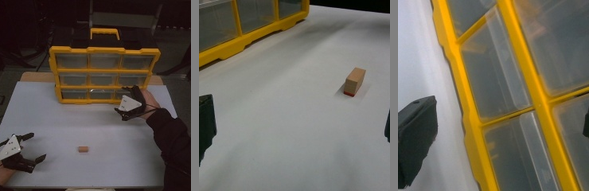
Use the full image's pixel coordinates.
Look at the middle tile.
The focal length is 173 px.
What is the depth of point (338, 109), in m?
0.21
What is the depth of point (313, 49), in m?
0.35
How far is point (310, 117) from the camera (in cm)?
20.5
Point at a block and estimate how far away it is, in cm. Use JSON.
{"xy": [355, 81], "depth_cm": 21.5}
